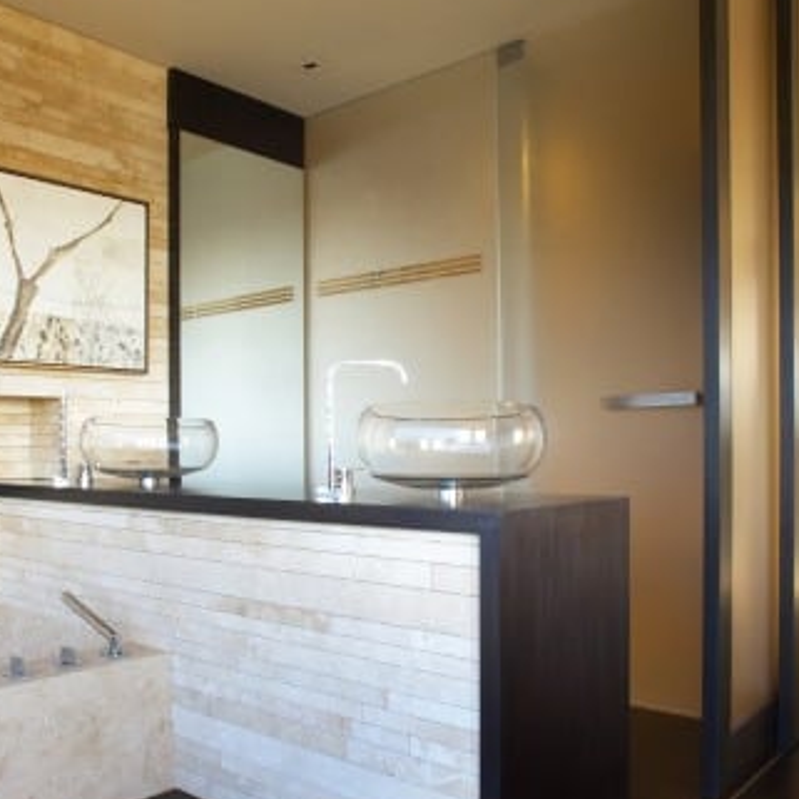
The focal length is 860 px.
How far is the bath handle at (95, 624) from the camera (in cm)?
267.0
